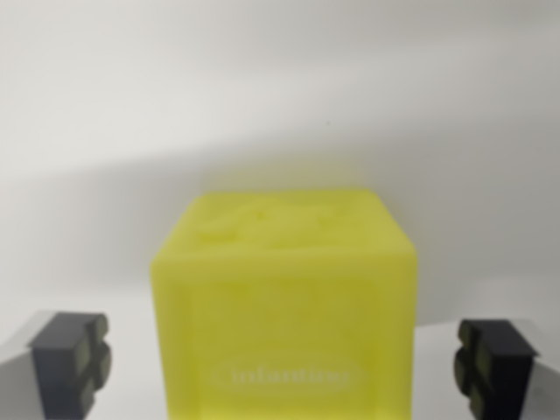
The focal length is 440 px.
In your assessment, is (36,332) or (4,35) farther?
(4,35)

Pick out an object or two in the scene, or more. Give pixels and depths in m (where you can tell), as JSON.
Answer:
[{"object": "yellow cube", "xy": [283, 306], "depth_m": 0.093}, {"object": "soft grey shadow band", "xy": [104, 200]}]

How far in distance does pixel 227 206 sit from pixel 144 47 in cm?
5.1

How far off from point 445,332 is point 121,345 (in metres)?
0.110

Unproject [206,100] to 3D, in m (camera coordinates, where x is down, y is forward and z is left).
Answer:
(-0.033, 0.130, 0.024)

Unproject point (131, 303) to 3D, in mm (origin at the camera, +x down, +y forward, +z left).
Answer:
(31, 149, 52)

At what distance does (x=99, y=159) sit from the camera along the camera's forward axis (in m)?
0.136

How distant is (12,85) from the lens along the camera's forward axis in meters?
0.130

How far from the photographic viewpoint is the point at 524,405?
3.53 inches

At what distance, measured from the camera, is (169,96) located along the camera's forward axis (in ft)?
0.427

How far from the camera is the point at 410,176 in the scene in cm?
13.5

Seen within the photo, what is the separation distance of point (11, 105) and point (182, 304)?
8.8cm

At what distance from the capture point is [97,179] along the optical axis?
0.451 ft

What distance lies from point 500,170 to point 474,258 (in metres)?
0.029

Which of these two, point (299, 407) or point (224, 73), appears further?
point (224, 73)

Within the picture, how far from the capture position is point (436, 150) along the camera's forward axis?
133 millimetres

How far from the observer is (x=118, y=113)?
5.18 inches
